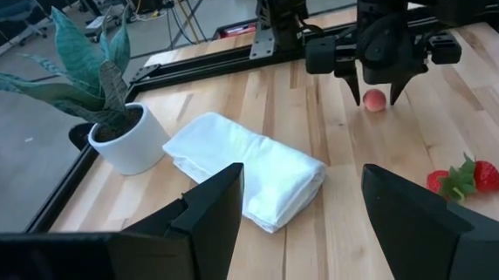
distance, fingertips to the cloth at x=212, y=144: 12.7 in
the strawberry at x=488, y=179 distance (gripper tips): 10.5 in
required lateral move for the pink ball: right
